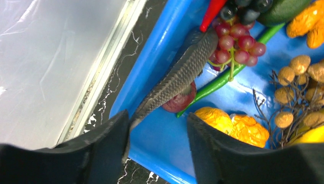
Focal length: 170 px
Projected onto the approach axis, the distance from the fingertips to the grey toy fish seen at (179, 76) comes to 3.9 centimeters.
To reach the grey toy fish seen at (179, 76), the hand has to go right.
